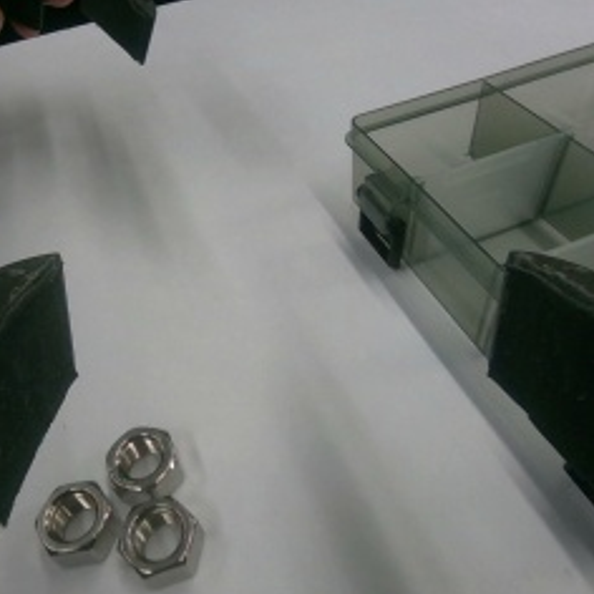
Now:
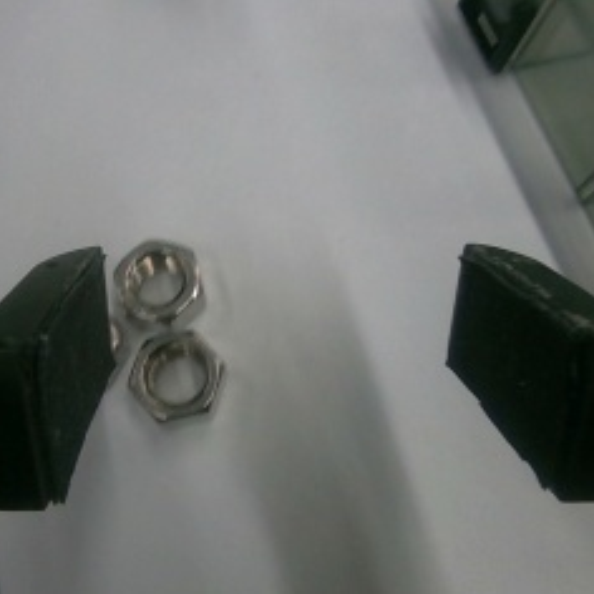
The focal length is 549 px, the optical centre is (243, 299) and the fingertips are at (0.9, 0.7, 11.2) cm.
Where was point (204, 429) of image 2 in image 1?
[186, 587]
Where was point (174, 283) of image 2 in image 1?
[156, 460]
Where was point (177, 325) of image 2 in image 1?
[158, 493]
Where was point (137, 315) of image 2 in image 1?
[123, 487]
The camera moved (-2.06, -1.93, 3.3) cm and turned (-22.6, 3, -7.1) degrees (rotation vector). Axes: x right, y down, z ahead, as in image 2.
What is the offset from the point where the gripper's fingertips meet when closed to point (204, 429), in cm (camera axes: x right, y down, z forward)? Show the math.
Match in image 1: (186, 587)
Lens distortion: small
Without the rotation = (186, 587) rotated by (22.6, -3, 7.1) degrees = (145, 340)
Disparity in y = 340 - 429 = -89 px
Pixels from centre = 340 - 299 = 41 px
Depth = (focal length × move down - pixels from centre × move ahead) / disparity = (549 × (-1.93) - 41 × 3.3) / (-89) = (-1059.57 - 135.3) / (-89) = -1194.87 / (-89) = 13.4 cm
Right of the camera = (x - centre x) × depth / focal length = (204 - 243) × 13.4 / 549 = -1.0 cm
Down from the camera = (y - centre y) × depth / focal length = (429 - 299) × 13.4 / 549 = 3.2 cm
Offset = (right, down, depth) - fingertips = (-1.0, 3.2, 13.4) - (0.9, 0.7, 11.2) = (-1.9, 2.5, 2.2) cm
Is that point where the fingertips would close? no
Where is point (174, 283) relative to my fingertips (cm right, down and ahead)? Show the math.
Match in image 1: (156, 460)
Lens distortion: small
Without the rotation = (156, 460) rotated by (22.6, -3, 7.1) degrees = (124, 226)
Disparity in y = 226 - 283 = -57 px
Pixels from centre = 226 - 299 = -73 px
Depth = (focal length × move down - pixels from centre × move ahead) / disparity = (549 × (-1.93) - (-73) × 3.3) / (-57) = (-1059.57 - (-240.9)) / (-57) = -818.67 / (-57) = 14.4 cm
Right of the camera = (x - centre x) × depth / focal length = (174 - 243) × 14.4 / 549 = -1.8 cm
Down from the camera = (y - centre y) × depth / focal length = (283 - 299) × 14.4 / 549 = -0.4 cm
Offset = (right, down, depth) - fingertips = (-1.8, -0.4, 14.4) - (0.9, 0.7, 11.2) = (-2.7, -1.1, 3.2) cm
Is that point where the fingertips would close? no
